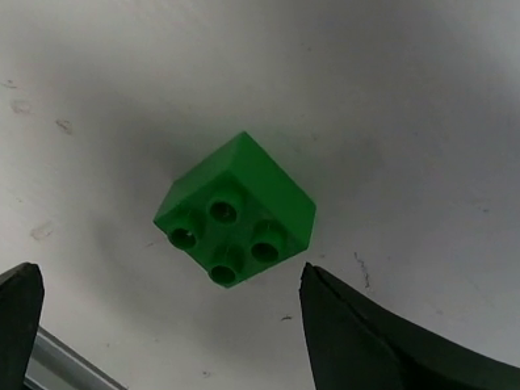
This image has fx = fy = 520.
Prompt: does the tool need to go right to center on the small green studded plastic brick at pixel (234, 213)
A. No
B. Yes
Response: B. Yes

